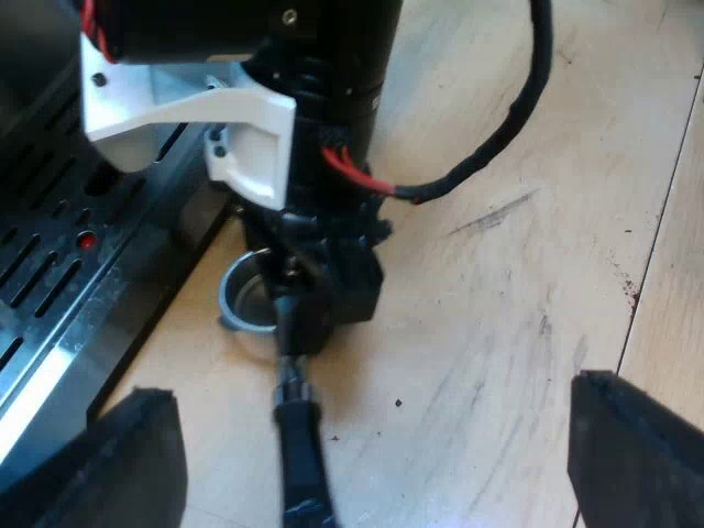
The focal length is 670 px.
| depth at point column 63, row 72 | 430 mm |
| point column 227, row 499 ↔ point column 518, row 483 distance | 145 mm |
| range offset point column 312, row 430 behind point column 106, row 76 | 81 mm |
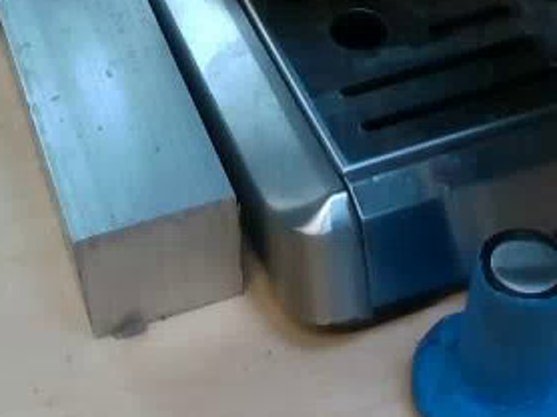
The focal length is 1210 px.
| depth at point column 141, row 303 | 385 mm |
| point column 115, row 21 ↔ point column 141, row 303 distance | 99 mm |
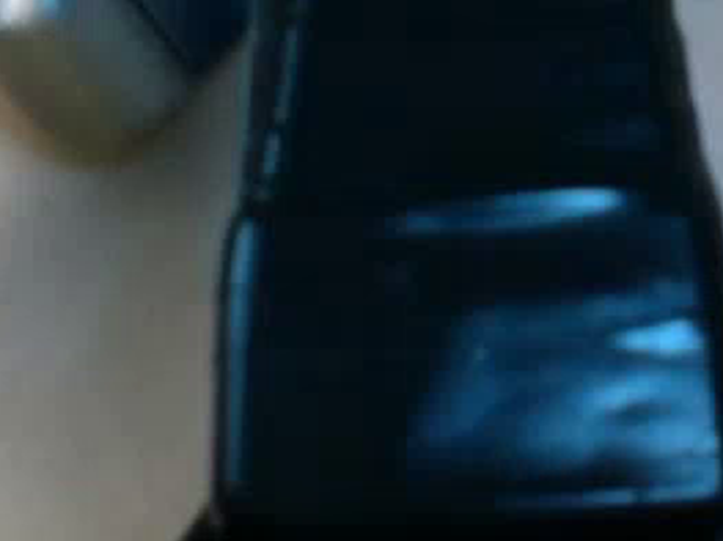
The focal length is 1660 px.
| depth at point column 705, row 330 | 85 mm |
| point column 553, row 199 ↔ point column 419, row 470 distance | 16 mm |
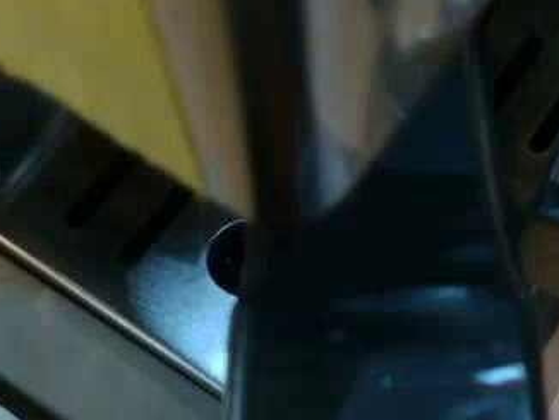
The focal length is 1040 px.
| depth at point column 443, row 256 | 86 mm |
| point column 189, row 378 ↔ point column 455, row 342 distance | 156 mm |
